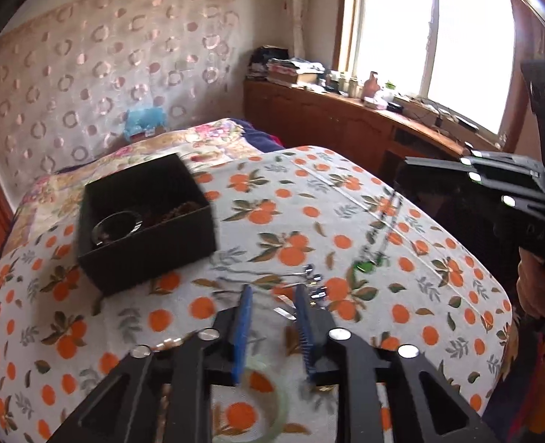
Which one's further back, the spot at (x=242, y=415) or the spot at (x=441, y=274)?
The spot at (x=441, y=274)
Can you estimate how far the spot at (x=242, y=415) is from the spot at (x=278, y=259)?
Approximately 14cm
Along the viewing direction, how far away is the spot at (x=358, y=154)?
Approximately 130cm
What depth would a depth sensor at the camera report for the spot at (x=228, y=129)?
Approximately 127cm
Depth to the spot at (x=421, y=336), please.
Approximately 16cm
Estimate the camera's range to the spot at (x=278, y=259).
Approximately 22cm
